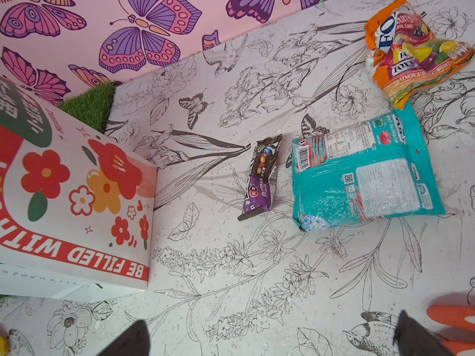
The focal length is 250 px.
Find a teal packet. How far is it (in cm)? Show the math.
Position in the image: (363, 174)
Opposite edges: (294, 196), (429, 158)
Apparent span = √((429 − 294)² + (196 − 158)²) = 140 px
Real span ≈ 16.7 cm
Distance = focal length × real span ÷ apparent span = 250 × 16.7 ÷ 140 = 29.8 cm
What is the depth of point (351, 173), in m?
0.31
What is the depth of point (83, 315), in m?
0.41
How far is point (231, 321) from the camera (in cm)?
31.9
